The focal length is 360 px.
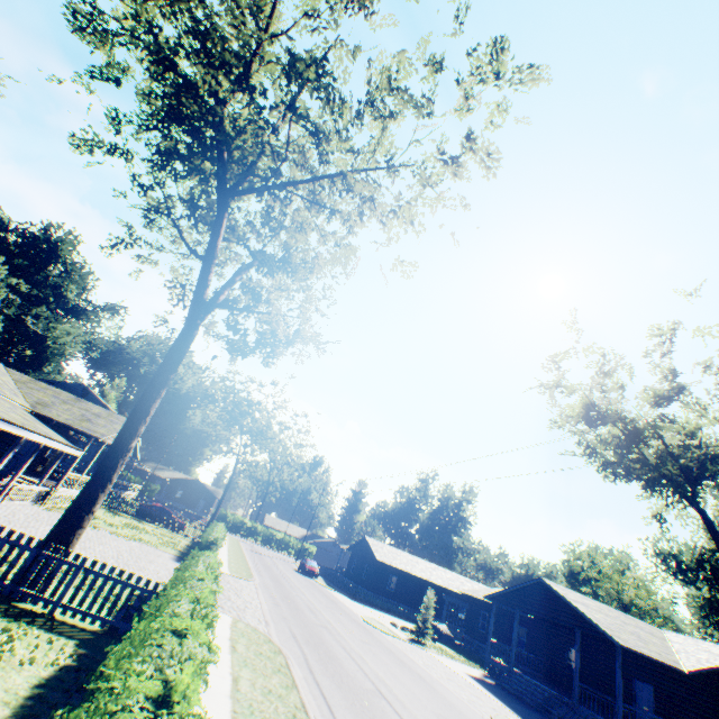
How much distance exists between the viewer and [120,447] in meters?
10.5

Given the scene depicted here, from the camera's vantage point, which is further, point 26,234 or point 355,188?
point 26,234

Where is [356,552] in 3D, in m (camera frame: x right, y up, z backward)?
(-0.39, -27.08, -50.53)

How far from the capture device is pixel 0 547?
8.72 meters

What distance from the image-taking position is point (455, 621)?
40.2 m

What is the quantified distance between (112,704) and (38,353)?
6510cm

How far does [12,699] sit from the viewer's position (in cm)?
549

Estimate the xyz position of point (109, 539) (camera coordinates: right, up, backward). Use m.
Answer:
(-13.41, -9.67, -19.28)

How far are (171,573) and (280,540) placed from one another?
58.5 metres

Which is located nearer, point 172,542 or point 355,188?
point 355,188

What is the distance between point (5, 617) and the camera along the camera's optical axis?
7.66 metres

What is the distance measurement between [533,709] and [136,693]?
83.7 feet

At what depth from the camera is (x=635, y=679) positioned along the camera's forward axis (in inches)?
852

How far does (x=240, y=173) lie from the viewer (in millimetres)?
14070

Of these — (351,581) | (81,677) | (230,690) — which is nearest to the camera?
(81,677)

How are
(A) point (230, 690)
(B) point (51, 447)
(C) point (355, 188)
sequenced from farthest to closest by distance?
1. (B) point (51, 447)
2. (C) point (355, 188)
3. (A) point (230, 690)

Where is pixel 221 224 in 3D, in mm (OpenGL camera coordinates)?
(-5039, 4957, -13164)

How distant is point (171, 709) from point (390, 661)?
18.0 meters

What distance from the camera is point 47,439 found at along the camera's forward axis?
18.0m

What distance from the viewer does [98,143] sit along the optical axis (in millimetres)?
15617

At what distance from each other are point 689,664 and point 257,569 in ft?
97.2

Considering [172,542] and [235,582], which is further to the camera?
[172,542]

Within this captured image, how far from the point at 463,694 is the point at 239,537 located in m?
56.2
